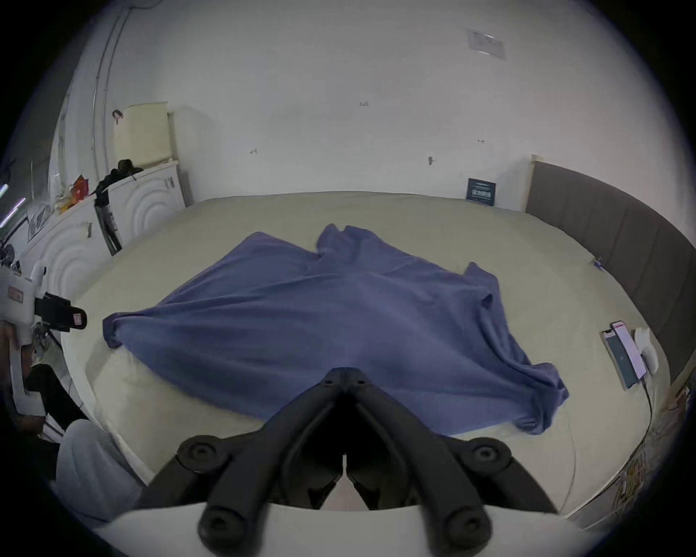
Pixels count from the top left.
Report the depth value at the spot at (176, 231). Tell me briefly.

Roughly 646 millimeters from the viewpoint.

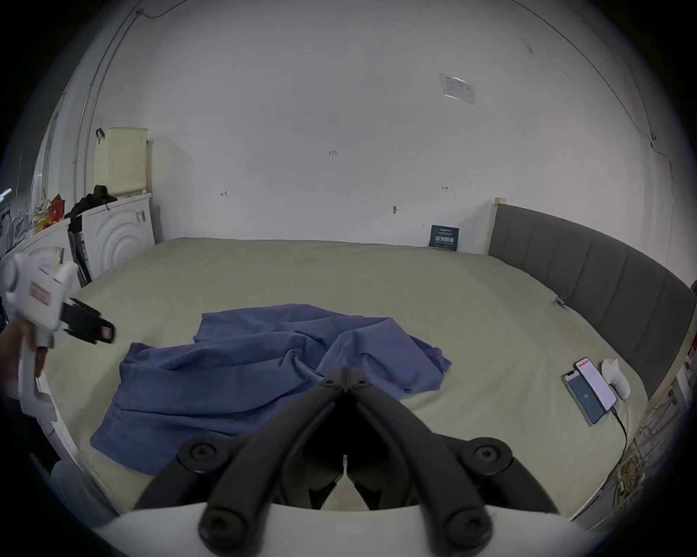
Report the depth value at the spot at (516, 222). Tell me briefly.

Roughly 754 millimeters from the viewpoint.

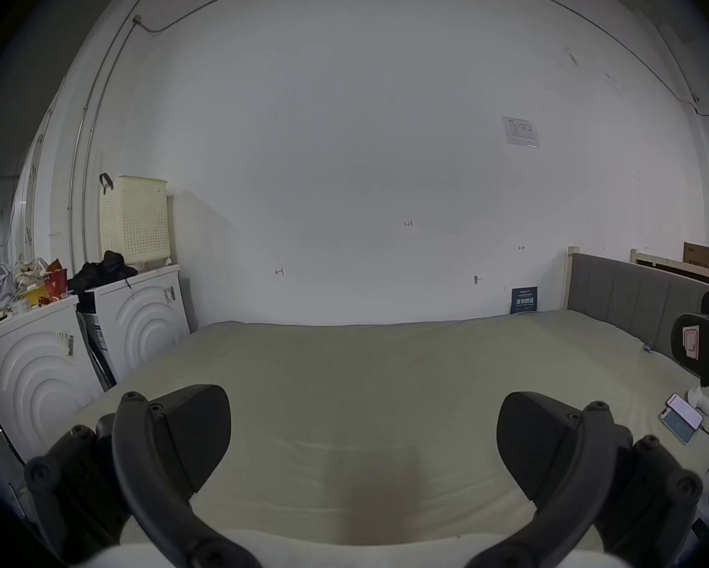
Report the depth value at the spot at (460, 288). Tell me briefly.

Roughly 1101 millimeters from the viewpoint.

